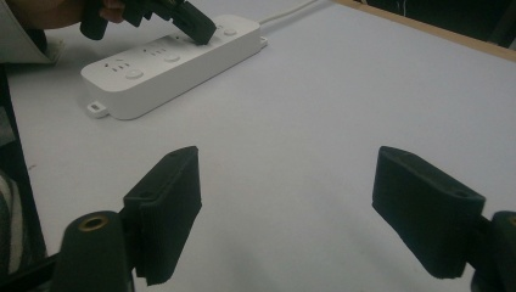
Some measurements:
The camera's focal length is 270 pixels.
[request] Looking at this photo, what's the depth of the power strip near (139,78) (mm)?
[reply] 234
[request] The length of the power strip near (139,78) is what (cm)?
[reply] 19.5
